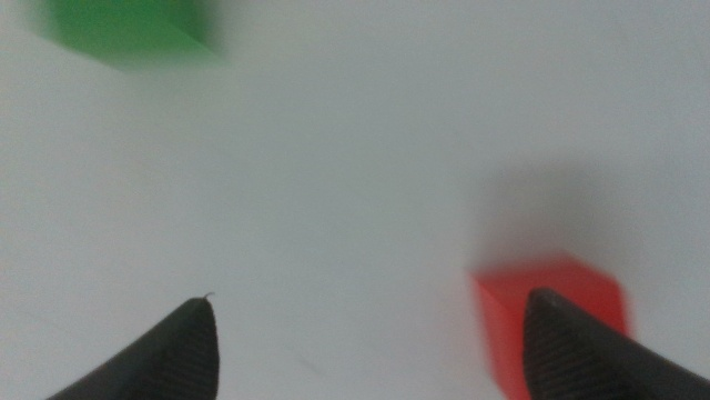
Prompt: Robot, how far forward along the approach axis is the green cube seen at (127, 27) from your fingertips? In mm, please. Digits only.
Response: 124

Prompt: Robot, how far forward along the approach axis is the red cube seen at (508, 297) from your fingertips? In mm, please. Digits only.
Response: 88

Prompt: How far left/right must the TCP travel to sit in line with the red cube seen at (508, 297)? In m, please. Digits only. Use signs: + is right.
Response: 0.062

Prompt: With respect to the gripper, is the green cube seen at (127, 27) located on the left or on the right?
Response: left

